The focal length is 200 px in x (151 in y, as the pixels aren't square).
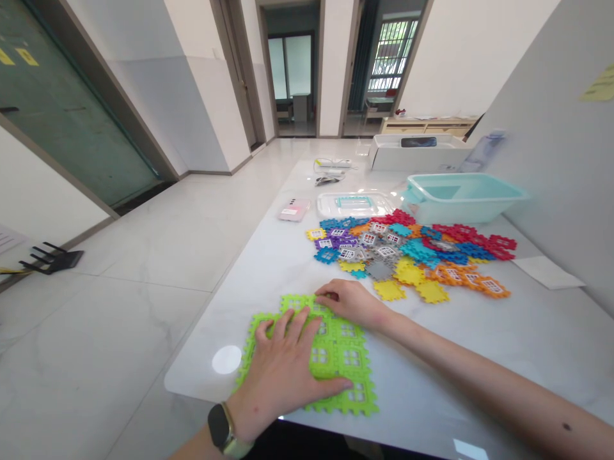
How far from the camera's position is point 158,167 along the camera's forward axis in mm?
2337

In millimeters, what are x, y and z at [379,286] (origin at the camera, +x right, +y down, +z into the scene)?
(147, 151, 414)

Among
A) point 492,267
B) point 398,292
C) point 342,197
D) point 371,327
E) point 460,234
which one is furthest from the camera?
point 342,197

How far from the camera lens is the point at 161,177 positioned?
8.249 feet

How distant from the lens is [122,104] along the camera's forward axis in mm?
1681

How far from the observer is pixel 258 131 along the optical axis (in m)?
3.34

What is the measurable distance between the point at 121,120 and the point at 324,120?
114.02 inches

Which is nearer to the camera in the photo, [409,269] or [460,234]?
[409,269]

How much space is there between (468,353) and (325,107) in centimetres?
415.0

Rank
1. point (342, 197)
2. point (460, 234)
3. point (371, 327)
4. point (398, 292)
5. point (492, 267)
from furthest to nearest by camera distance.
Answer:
point (342, 197) → point (460, 234) → point (492, 267) → point (398, 292) → point (371, 327)

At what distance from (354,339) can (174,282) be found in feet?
4.42

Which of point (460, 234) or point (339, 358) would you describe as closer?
point (339, 358)

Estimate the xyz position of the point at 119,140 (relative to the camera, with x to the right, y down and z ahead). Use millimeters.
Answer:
(-1870, -1179, 1864)

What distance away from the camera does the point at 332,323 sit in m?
0.35

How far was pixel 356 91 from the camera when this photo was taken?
5.01m

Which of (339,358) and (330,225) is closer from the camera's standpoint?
(339,358)

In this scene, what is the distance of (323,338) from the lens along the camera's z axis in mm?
330

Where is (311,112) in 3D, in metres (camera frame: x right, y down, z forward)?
(0.111, -4.217, 5.346)

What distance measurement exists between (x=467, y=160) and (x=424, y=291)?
2.335ft

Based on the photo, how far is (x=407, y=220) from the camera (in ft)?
1.88

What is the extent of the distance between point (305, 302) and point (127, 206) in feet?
9.66

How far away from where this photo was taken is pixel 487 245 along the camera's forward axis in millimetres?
508

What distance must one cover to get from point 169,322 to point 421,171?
5.519ft
